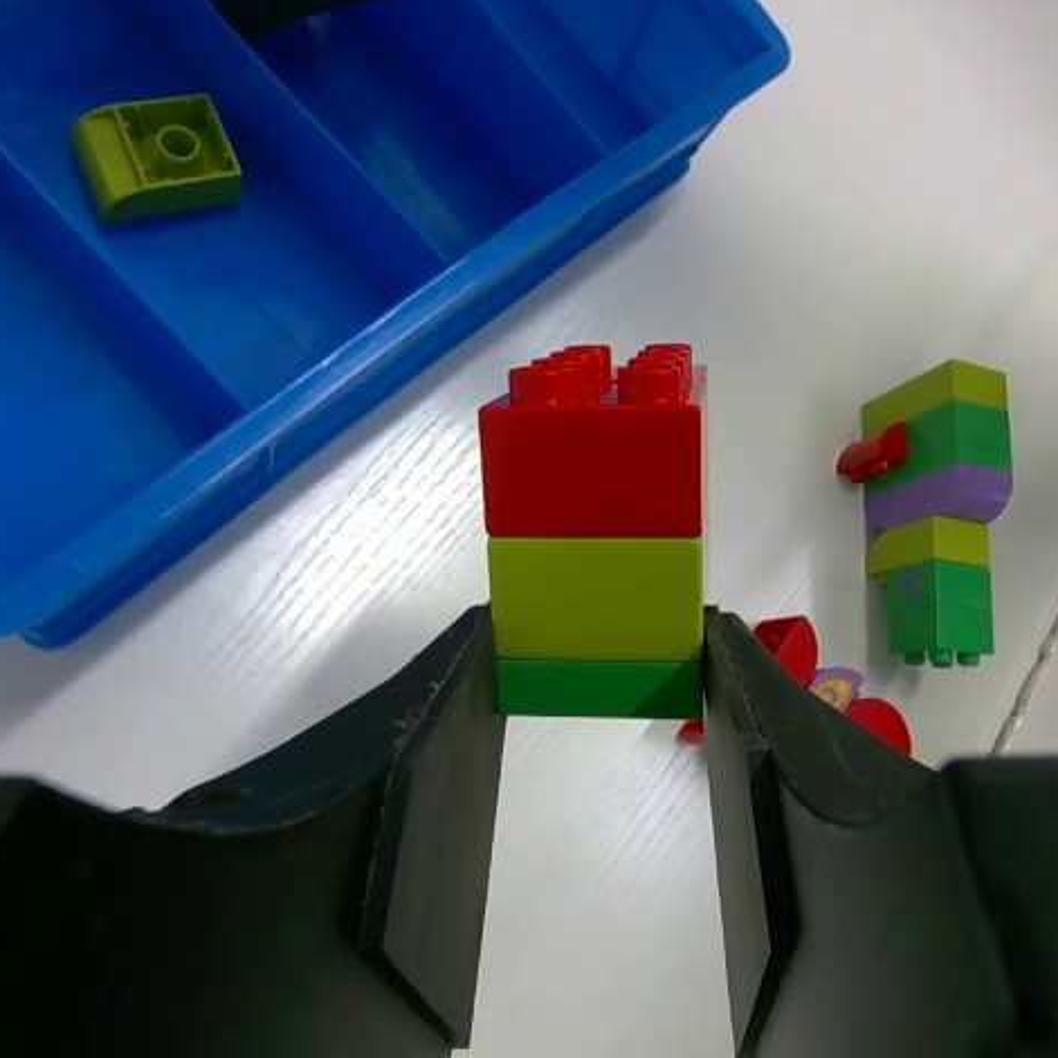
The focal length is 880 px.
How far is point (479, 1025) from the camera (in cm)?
30.3
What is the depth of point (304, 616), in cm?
30.8
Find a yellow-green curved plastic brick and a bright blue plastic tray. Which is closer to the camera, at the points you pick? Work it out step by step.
Yellow-green curved plastic brick: at (153, 158), depth ≈ 30.1 cm
Bright blue plastic tray: at (443, 135), depth ≈ 37.0 cm
Depths: 30.1 < 37.0
Answer: yellow-green curved plastic brick
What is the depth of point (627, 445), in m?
0.124
